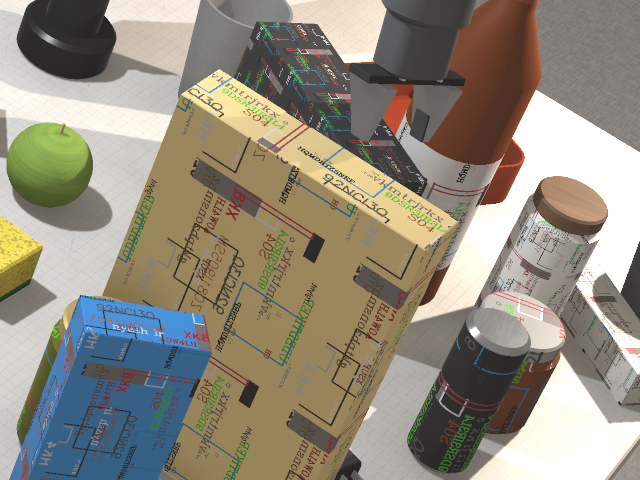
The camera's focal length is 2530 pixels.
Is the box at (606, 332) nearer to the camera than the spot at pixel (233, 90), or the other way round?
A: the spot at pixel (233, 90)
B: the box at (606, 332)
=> A: the spot at pixel (233, 90)
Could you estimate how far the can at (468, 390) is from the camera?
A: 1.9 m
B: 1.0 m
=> A: 1.9 m
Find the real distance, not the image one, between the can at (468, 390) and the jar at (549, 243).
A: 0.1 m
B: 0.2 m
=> B: 0.2 m
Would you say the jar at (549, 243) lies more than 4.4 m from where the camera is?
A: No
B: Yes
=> A: No
